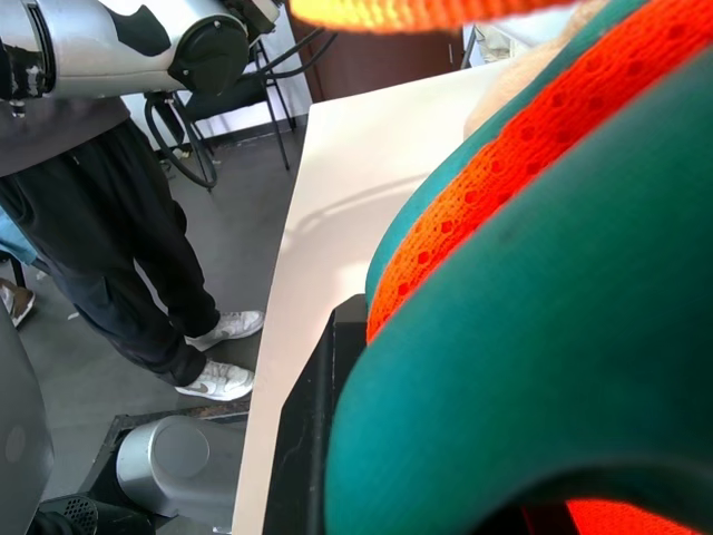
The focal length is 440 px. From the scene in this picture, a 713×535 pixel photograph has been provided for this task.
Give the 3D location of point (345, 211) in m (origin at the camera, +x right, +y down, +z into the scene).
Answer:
(-0.004, -0.056, 0.442)

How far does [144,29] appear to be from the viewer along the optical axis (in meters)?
0.283

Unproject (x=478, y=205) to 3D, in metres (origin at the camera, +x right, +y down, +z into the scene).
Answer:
(0.018, -0.009, 0.062)

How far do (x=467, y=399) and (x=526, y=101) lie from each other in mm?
41

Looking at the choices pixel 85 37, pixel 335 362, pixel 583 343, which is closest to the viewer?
pixel 583 343

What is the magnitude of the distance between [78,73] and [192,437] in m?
0.295

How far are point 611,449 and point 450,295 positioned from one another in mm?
25

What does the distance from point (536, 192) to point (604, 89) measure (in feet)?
0.056

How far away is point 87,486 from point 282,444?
0.352 meters

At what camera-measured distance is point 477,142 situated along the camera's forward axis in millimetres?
65

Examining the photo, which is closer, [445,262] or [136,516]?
[445,262]

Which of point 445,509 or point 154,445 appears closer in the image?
point 445,509

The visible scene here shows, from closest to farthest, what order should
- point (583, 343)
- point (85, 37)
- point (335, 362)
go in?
point (583, 343), point (335, 362), point (85, 37)

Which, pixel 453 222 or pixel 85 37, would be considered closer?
pixel 453 222

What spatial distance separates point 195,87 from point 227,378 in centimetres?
117.8

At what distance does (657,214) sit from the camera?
43 mm

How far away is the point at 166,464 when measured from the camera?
1.155ft

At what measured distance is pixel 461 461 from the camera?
48mm

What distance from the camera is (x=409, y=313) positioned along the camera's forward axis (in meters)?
0.057

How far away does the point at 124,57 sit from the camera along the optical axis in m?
0.282

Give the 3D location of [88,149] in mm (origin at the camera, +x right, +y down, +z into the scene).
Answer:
(-515, -232, 857)

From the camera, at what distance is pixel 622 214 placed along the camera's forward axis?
4.4cm

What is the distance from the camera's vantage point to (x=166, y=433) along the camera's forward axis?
364 mm
